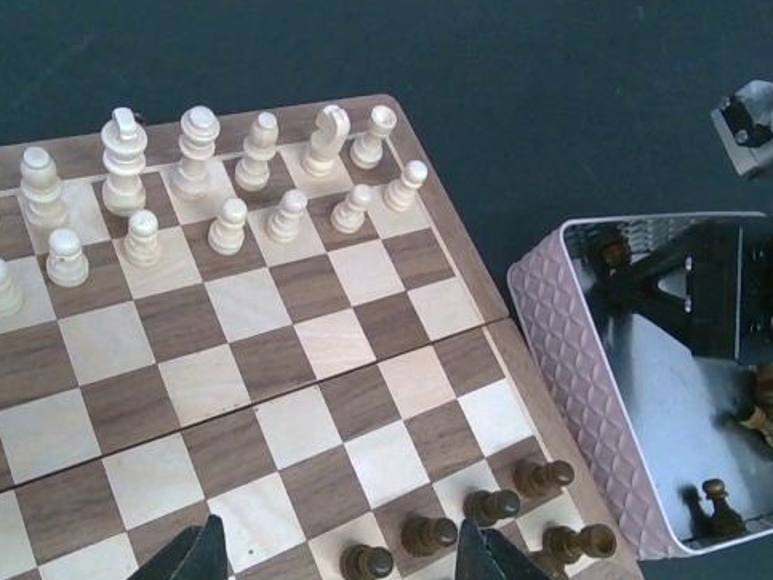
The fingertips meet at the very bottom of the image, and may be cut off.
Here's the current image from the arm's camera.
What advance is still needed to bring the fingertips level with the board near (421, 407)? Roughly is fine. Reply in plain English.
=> Something like 172 mm.
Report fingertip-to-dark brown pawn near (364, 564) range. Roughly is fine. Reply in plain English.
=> Looks like 142 mm.
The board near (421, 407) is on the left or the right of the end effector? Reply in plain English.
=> My answer: right.
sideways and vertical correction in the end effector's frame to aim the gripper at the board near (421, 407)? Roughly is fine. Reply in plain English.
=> You'd move 34 mm right and 77 mm down.
